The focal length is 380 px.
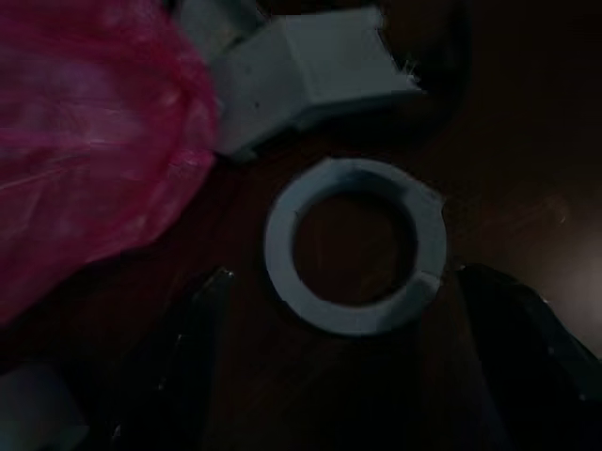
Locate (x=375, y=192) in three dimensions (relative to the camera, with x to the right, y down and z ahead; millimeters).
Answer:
(26, -12, 140)

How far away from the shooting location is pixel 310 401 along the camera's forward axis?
0.118m

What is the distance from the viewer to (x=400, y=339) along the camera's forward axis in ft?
0.397

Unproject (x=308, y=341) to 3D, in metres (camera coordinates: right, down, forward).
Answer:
(0.001, 0.038, 0.123)

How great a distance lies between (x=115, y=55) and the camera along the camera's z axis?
11.0 centimetres

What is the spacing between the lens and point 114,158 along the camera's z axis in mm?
111

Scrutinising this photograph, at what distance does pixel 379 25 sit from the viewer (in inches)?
5.82

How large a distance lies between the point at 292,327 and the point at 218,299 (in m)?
0.036

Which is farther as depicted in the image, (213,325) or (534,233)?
(534,233)

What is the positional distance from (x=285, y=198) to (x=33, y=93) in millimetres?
78

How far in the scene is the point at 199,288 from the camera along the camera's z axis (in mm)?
87

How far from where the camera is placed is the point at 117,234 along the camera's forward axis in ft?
0.387

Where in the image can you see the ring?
(356, 247)

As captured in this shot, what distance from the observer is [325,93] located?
0.138 m

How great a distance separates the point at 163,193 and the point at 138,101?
1.14 inches

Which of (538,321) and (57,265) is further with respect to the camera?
(57,265)

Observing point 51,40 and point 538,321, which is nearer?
point 538,321

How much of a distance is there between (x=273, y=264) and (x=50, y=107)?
77 mm
